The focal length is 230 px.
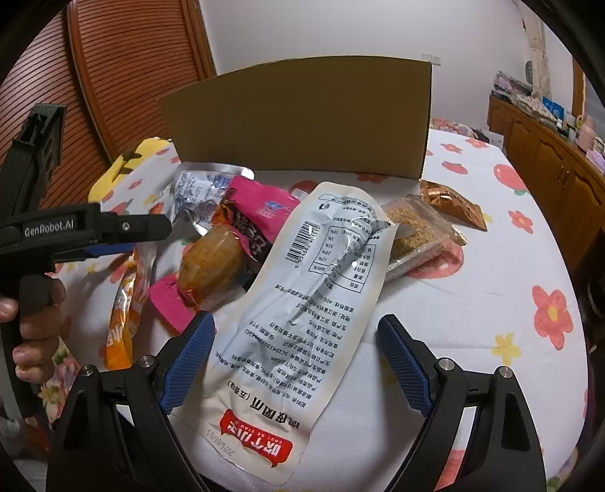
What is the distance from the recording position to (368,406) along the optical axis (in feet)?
0.299

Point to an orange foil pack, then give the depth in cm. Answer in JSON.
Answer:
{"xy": [450, 204], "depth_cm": 16.2}

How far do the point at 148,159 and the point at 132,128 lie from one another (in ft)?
1.635

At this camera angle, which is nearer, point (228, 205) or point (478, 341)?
point (478, 341)

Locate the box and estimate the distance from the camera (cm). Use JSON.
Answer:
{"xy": [299, 121], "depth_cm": 20.1}

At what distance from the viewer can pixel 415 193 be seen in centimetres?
19.7

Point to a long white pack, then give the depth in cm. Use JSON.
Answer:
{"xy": [303, 310], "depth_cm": 10.1}

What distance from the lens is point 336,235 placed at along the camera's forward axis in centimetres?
11.8

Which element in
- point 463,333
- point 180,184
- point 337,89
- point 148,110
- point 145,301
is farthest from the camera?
point 148,110

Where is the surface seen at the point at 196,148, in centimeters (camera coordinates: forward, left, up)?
(25.6, 12.8, 13.1)

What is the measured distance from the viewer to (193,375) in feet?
0.263

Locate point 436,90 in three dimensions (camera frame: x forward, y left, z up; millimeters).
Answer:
(1371, -1196, 1376)

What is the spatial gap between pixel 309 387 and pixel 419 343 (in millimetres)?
52

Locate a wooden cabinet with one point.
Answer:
(548, 159)

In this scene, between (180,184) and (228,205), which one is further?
(180,184)

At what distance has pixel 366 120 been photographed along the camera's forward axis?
0.594 feet

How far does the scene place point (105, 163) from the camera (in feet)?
2.012

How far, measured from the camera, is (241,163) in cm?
26.0

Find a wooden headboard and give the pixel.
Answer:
(125, 76)

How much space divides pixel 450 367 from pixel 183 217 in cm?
23.1

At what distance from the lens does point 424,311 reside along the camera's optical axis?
0.120 m

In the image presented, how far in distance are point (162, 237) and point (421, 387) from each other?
6.83 inches

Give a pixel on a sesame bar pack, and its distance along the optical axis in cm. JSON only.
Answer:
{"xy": [420, 231], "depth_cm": 13.7}
